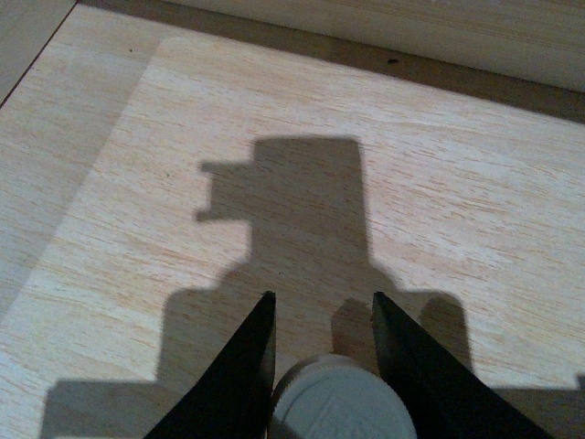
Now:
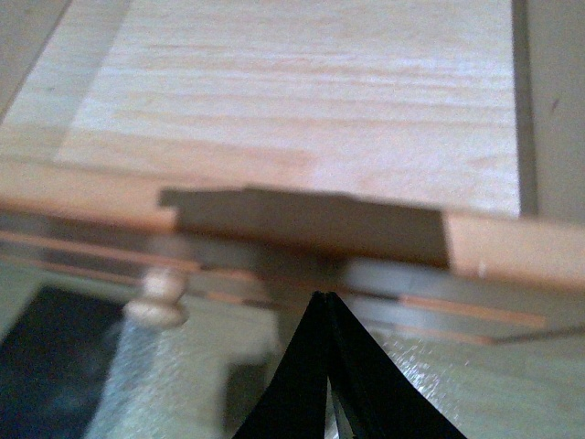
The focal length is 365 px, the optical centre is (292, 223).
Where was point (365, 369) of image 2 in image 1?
on the gripper
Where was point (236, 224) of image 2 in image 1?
moved
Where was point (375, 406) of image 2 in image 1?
on the gripper
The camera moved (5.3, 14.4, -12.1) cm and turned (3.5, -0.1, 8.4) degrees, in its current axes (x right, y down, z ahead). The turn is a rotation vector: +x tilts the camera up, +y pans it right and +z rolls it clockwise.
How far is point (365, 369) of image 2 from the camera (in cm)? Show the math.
Match in image 1: it moves with the camera, so can't triangulate
Depth: about 7.0 cm
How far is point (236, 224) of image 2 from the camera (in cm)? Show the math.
Match in image 1: it moved, so can't triangulate
Depth: about 8.0 cm
